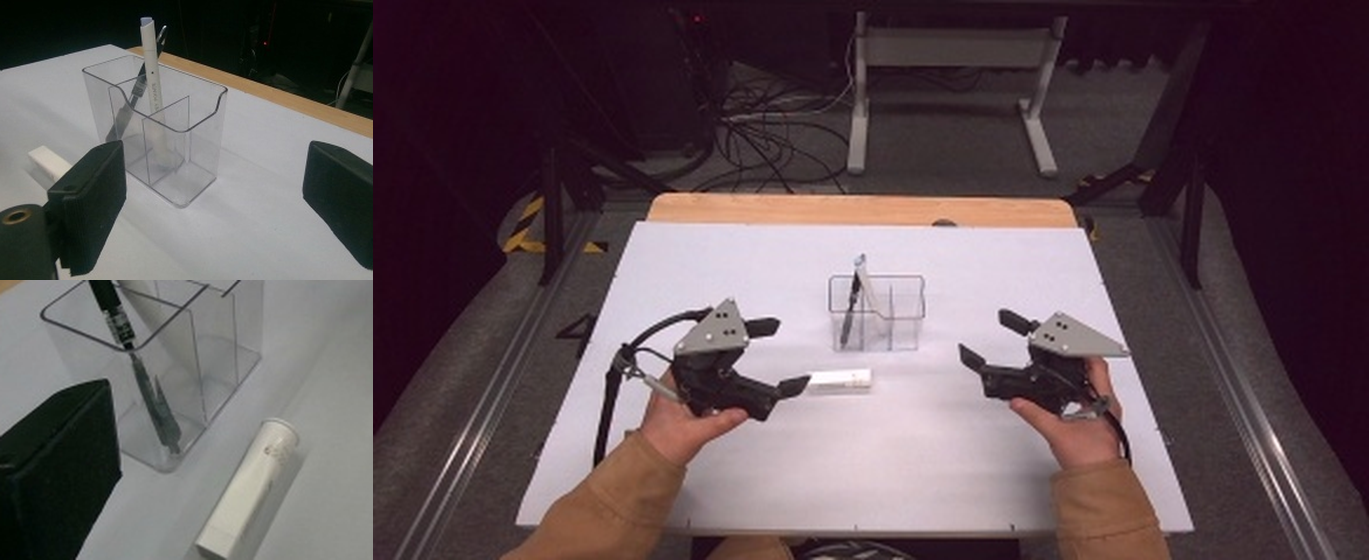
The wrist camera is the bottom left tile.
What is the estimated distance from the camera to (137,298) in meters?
0.22

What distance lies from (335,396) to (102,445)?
0.23m

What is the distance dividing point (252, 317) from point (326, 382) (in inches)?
2.95

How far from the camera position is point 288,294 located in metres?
0.37

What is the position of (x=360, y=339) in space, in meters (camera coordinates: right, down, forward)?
(0.141, -0.066, 0.316)

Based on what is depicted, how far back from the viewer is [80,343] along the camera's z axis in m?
0.20

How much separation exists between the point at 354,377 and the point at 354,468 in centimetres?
8.1

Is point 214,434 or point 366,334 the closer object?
point 214,434

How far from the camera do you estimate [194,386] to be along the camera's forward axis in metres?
0.24

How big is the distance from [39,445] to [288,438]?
18.5 centimetres

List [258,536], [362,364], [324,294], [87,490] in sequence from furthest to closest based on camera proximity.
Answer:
1. [324,294]
2. [362,364]
3. [258,536]
4. [87,490]

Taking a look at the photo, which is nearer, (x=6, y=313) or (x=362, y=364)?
(x=362, y=364)

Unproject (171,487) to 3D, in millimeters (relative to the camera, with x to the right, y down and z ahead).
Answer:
(-8, 41, 256)

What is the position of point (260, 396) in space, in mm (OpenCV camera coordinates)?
(54, -17, 293)

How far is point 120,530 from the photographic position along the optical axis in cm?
24.3

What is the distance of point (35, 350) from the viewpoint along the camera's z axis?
0.36 m

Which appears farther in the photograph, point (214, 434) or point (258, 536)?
point (214, 434)

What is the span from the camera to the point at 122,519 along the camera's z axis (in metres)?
0.25

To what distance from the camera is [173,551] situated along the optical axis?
0.23 meters

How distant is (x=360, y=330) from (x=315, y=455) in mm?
134

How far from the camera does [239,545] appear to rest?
0.21 meters

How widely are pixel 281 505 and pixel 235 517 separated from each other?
0.121 ft

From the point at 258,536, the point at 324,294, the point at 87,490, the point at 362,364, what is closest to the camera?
the point at 87,490
